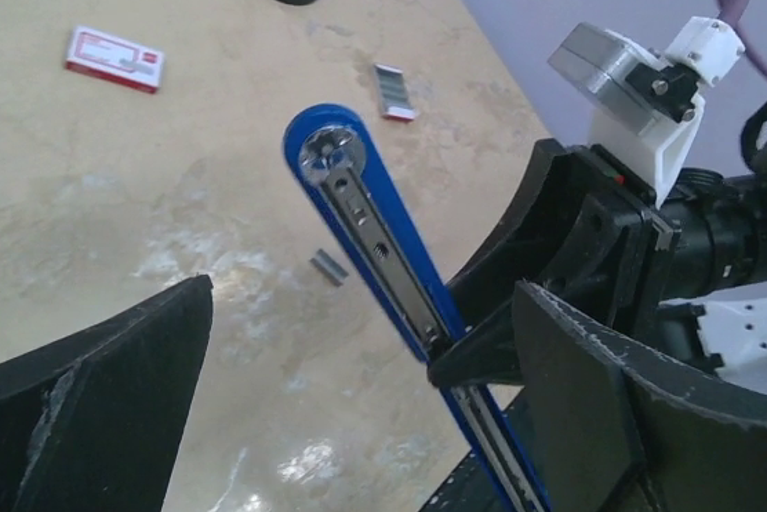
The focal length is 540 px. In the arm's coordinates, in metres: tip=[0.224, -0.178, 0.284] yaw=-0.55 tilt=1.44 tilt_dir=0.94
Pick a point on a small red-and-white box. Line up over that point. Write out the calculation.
Small red-and-white box: pixel (101, 55)
Where the gripper would land: (147, 435)
Error right in the picture ≈ -0.104 m
Error up in the picture ≈ 0.271 m
Picture right, in the arm's axes = (cos(yaw), sin(yaw)) = (cos(-0.55), sin(-0.55)) = (0.853, -0.523)
Picture up, in the arm's axes = (-sin(yaw), cos(yaw)) = (0.523, 0.853)
Move = error right × picture right + error up × picture up = -0.104 × (0.853, -0.523) + 0.271 × (0.523, 0.853) = (0.053, 0.286) m
Goal = tip + move = (0.224, -0.178) + (0.053, 0.286) = (0.277, 0.108) m
Distance to move = √(0.053² + 0.286²) = 0.291 m
Lined up before moving (within 0.02 m)? 0.291 ≥ 0.02, so no
